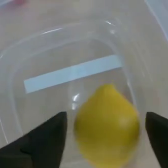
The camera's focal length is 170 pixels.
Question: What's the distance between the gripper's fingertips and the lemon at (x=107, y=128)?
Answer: Approximately 1.0 cm.

